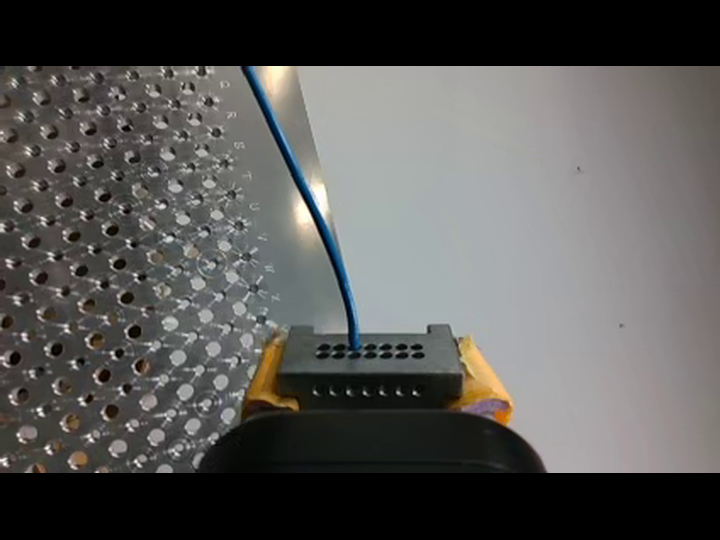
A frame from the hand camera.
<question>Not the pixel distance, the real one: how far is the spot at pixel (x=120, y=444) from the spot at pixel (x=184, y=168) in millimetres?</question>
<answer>164</answer>
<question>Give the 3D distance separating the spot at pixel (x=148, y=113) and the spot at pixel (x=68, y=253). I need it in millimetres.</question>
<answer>95</answer>
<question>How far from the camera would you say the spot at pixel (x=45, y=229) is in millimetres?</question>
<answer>283</answer>
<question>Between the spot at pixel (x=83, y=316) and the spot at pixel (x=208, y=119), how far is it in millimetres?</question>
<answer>139</answer>
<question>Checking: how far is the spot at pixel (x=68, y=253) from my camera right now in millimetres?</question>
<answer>285</answer>
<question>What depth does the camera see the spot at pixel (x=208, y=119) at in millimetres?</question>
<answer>321</answer>
